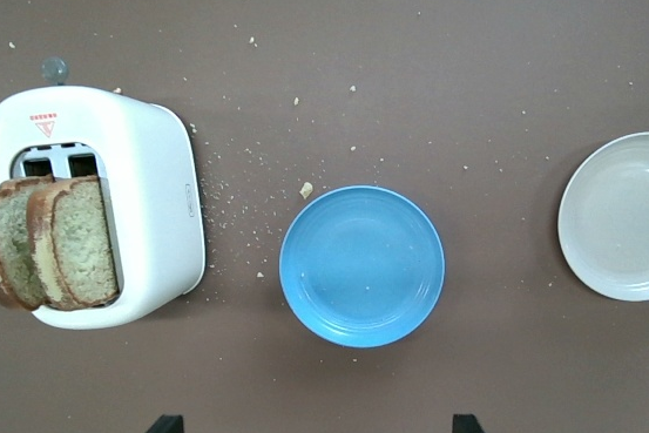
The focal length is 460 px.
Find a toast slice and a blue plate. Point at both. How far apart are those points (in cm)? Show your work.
Toast slice: pixel (69, 241), depth ≈ 36.1 cm
Blue plate: pixel (362, 256), depth ≈ 56.3 cm
Offset in the image plane ≈ 24.0 cm
Depth offset = 56.3 - 36.1 = 20.2 cm
Total distance = √(offset in the image plane² + depth offset²) = √(24.0² + 20.2²) = 31.4 cm
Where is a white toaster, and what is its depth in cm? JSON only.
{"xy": [65, 130], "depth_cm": 39.4}
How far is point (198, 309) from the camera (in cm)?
58.6
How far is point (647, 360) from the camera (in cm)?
57.7
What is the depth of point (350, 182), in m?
0.554
